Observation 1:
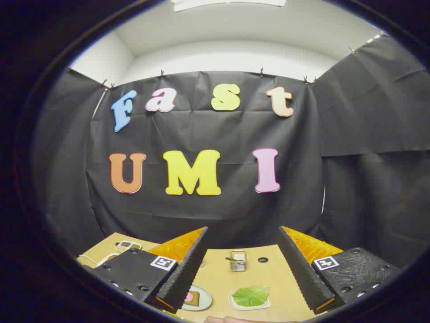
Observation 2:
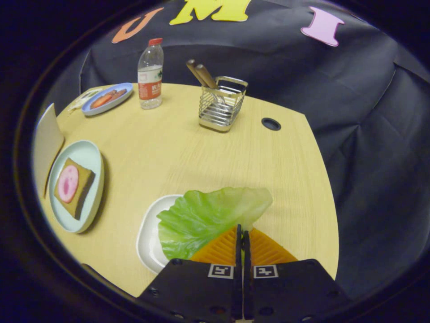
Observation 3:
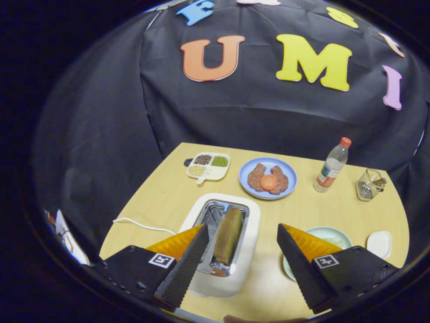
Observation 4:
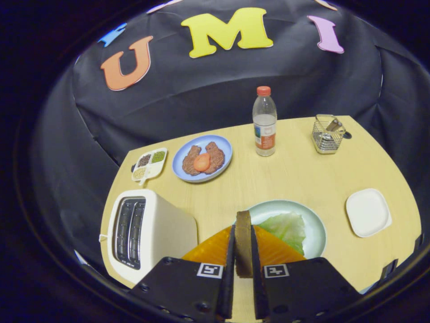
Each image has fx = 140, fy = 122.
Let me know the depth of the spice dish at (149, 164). 50.6 cm.
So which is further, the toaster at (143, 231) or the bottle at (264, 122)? The bottle.
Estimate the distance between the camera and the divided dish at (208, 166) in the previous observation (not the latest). 54.3 cm.
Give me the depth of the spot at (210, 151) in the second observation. 27.0 cm.
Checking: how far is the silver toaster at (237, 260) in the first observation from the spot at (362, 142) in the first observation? 90.6 cm.
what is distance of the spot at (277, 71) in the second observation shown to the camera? 44.2 cm.
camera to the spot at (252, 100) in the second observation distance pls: 44.0 cm.
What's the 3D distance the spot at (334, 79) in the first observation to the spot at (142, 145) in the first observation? 139.0 cm.
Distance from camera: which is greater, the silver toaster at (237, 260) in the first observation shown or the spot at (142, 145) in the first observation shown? The spot at (142, 145) in the first observation shown.
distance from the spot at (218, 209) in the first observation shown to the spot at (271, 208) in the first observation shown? 35.3 cm.
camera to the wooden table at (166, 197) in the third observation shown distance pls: 46.3 cm.
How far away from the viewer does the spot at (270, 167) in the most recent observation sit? 39.1 cm.
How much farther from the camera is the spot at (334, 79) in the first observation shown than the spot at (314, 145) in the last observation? 12.6 cm.
